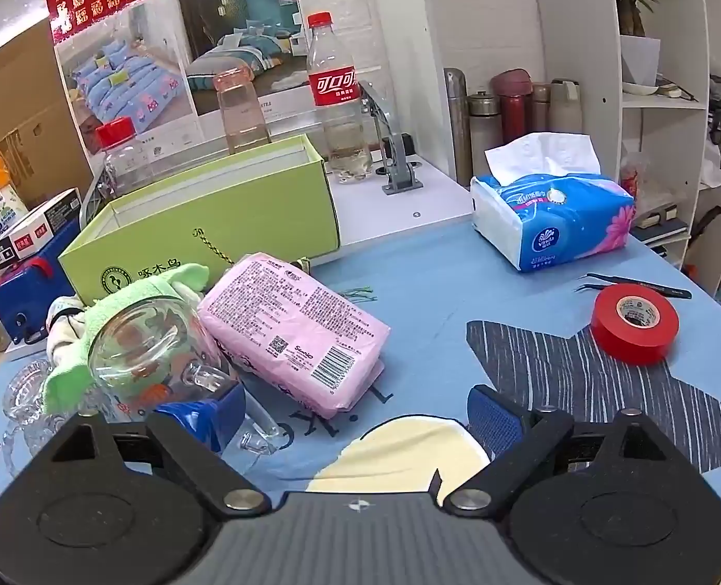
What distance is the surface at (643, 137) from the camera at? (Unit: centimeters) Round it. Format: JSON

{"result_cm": 73}

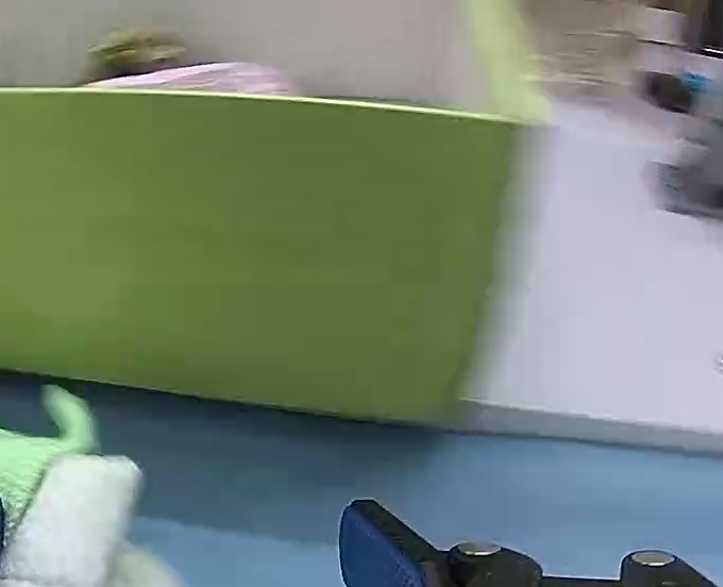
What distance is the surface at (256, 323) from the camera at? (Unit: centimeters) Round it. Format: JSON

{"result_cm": 18}

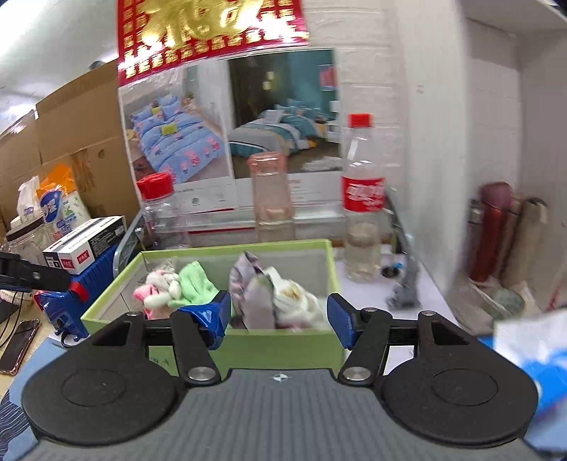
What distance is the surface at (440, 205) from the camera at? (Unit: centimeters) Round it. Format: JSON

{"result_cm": 33}

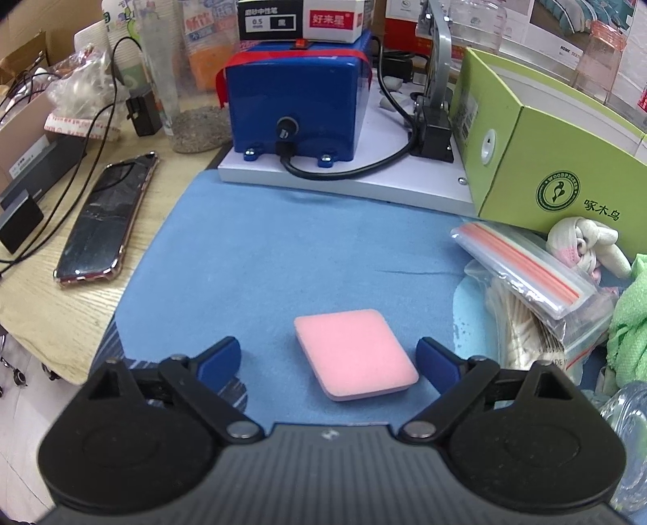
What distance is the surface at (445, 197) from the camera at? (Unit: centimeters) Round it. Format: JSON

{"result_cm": 21}

